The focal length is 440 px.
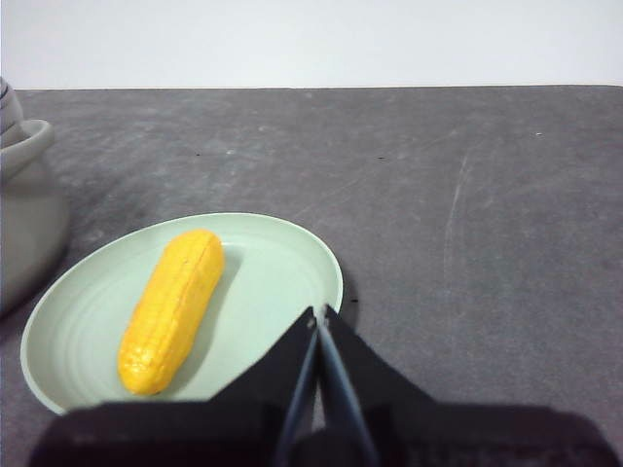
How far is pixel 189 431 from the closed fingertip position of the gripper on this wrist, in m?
0.082

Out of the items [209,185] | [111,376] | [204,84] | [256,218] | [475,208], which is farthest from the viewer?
[204,84]

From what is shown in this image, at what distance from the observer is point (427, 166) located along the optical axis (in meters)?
0.490

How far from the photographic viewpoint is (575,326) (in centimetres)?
28.4

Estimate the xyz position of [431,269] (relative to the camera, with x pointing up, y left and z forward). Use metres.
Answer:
(-0.029, -0.087, 0.341)

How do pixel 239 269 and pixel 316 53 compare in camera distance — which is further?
pixel 316 53

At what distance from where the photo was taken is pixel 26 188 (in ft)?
0.965

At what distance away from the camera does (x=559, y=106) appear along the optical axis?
623mm

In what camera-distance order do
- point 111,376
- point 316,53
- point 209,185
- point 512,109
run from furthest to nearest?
point 316,53 → point 512,109 → point 209,185 → point 111,376

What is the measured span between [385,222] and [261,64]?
50.1 cm

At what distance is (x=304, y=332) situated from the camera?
109 mm

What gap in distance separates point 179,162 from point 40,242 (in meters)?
0.243

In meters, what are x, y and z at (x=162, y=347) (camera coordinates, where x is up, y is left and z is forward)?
(-0.064, 0.087, 0.245)

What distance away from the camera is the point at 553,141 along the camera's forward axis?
524 mm

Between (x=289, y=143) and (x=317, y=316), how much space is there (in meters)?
0.468

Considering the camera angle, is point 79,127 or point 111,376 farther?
point 79,127

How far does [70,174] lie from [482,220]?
46.5 cm

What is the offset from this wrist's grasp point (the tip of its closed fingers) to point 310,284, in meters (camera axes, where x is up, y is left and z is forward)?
(-0.012, 0.007, 0.186)

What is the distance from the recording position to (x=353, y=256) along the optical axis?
36.1 cm

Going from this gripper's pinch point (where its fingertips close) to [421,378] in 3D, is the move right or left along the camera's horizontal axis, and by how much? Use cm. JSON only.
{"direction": "right", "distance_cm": 6.0}

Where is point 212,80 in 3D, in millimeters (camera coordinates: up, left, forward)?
(279, 196, 808)

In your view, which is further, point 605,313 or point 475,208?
point 475,208

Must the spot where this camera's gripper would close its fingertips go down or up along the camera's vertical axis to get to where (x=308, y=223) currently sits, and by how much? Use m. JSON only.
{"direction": "up", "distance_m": 0.034}

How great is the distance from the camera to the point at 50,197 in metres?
0.325

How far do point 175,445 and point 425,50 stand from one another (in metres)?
0.766

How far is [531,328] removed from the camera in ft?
0.934

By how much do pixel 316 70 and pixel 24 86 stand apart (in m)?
0.598
